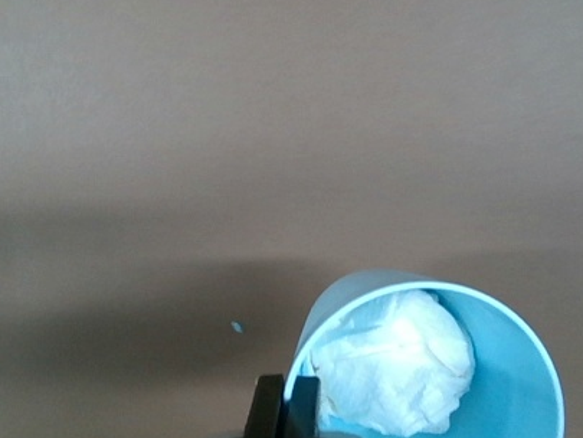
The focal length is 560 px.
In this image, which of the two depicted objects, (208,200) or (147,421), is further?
(147,421)

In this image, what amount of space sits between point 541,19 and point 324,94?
130mm

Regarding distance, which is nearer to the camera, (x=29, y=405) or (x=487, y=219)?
(x=487, y=219)

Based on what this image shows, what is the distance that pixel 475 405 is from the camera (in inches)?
7.17

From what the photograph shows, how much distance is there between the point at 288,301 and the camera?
339mm

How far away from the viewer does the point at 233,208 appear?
335 millimetres

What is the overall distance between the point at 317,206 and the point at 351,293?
0.141 metres

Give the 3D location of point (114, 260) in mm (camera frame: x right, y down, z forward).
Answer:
(-107, 25, 347)

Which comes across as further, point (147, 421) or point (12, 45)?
point (147, 421)

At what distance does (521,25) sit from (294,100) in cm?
13.6

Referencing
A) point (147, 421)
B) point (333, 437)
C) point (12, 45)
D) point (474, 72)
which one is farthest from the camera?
point (147, 421)

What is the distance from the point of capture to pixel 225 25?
322mm

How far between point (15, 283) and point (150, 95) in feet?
0.472

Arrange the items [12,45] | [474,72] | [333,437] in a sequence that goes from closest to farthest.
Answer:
[333,437] < [474,72] < [12,45]

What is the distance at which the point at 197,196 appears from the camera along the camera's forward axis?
0.336m

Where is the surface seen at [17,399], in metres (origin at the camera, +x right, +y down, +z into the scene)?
(-0.172, 0.114, 0.364)

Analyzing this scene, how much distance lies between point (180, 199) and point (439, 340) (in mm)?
198

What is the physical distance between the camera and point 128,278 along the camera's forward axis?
34.7cm

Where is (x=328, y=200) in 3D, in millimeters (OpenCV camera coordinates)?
(23, -11, 329)

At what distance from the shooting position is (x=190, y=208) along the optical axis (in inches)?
13.30

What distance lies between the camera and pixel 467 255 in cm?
32.5

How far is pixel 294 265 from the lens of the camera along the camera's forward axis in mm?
336

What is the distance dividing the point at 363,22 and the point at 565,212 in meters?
0.161
